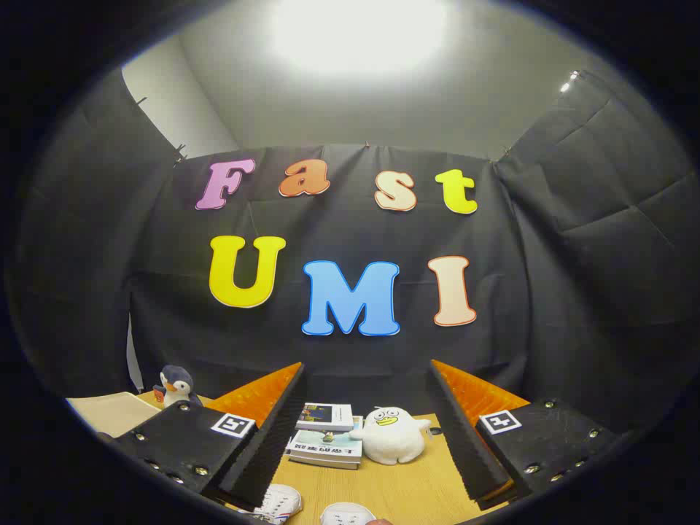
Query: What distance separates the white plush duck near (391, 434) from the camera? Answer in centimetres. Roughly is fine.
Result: 38 cm
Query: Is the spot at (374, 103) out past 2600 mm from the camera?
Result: no
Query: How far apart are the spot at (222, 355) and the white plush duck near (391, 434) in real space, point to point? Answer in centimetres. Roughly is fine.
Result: 72 cm
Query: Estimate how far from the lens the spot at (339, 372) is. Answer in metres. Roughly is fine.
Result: 0.78 m
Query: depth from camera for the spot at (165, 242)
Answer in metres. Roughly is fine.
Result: 0.90 m
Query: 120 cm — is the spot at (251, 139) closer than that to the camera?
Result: no
